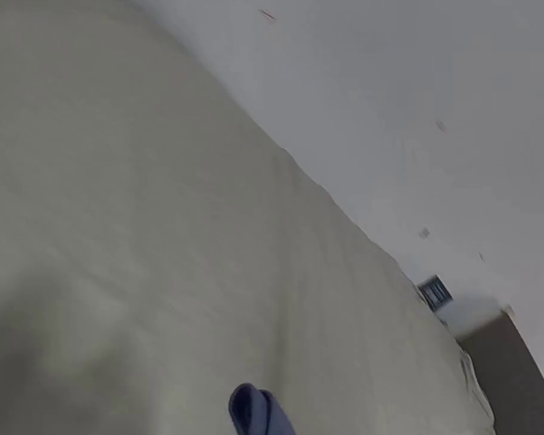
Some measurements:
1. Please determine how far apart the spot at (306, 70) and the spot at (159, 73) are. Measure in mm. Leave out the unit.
537
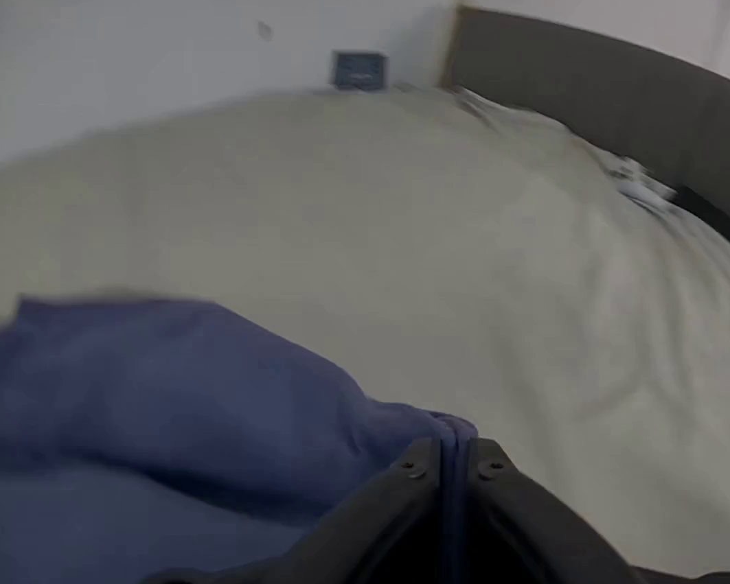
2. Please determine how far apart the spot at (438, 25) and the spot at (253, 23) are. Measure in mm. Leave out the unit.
620
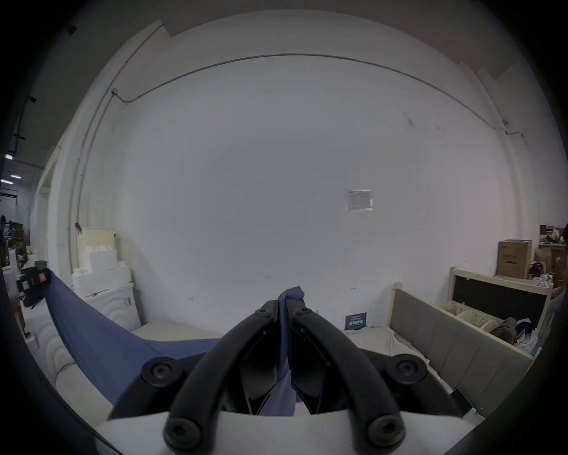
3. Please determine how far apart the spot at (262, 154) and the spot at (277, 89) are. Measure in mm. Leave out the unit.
739
